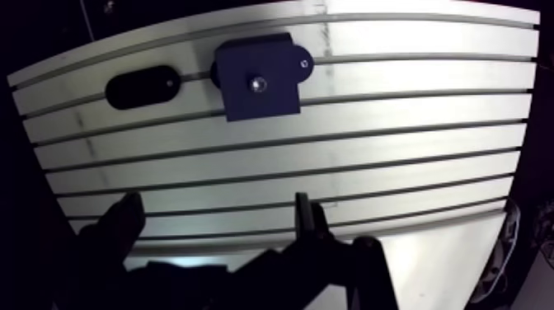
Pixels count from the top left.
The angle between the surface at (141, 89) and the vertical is 84 deg.
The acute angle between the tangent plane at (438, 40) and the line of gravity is 90 deg.
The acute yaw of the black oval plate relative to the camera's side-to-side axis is 5 deg.
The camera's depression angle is 62 deg.
